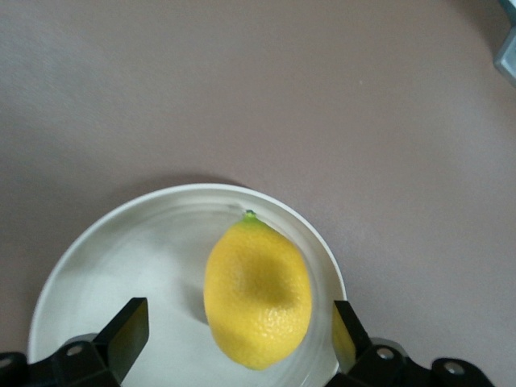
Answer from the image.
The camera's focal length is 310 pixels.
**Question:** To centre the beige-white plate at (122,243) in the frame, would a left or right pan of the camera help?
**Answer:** left

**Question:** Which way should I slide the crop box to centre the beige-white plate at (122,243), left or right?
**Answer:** left

